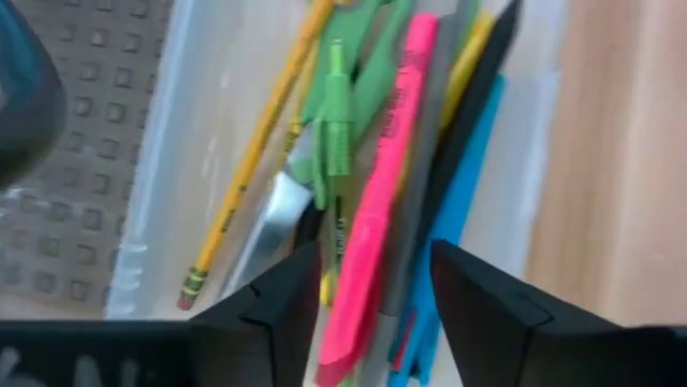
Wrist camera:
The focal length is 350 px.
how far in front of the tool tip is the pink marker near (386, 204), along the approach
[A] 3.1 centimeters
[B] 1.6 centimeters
B
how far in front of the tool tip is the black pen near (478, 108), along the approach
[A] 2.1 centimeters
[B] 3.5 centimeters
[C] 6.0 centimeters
B
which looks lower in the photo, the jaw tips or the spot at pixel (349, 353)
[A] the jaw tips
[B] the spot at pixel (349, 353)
B
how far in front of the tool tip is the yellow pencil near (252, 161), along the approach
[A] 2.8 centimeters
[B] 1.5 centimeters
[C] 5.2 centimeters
C
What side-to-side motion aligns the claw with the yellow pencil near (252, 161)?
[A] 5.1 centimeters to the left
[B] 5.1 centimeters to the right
A
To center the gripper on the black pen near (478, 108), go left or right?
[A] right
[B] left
A
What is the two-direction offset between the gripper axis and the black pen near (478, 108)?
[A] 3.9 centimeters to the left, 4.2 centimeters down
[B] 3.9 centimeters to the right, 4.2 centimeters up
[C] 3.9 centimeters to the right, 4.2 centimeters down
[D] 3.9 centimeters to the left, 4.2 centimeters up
B
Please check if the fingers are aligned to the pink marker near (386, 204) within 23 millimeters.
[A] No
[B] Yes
B
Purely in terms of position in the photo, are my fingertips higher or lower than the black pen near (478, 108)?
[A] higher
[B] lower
B
